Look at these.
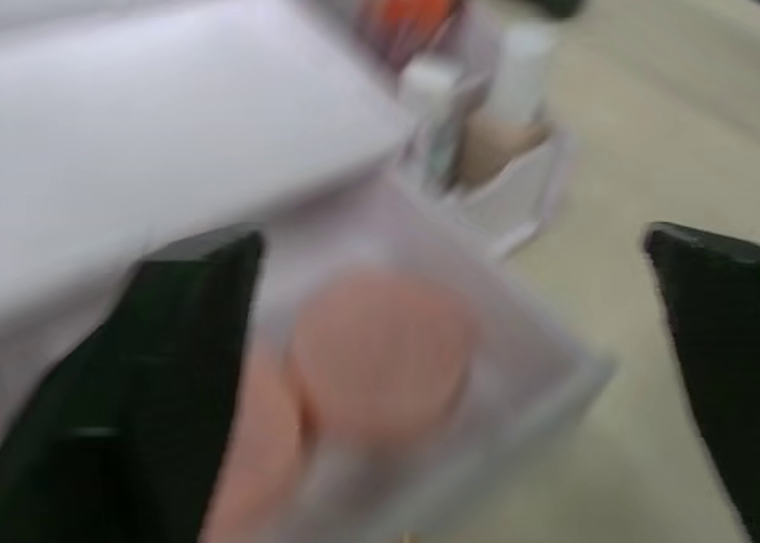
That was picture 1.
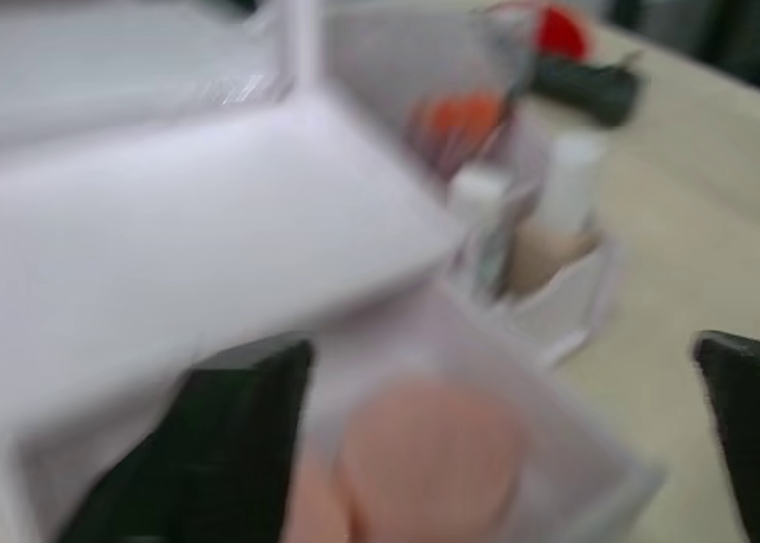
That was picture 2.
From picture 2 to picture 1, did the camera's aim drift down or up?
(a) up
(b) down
b
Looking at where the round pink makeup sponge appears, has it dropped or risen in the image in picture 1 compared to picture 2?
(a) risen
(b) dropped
a
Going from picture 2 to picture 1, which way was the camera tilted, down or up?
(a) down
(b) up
a
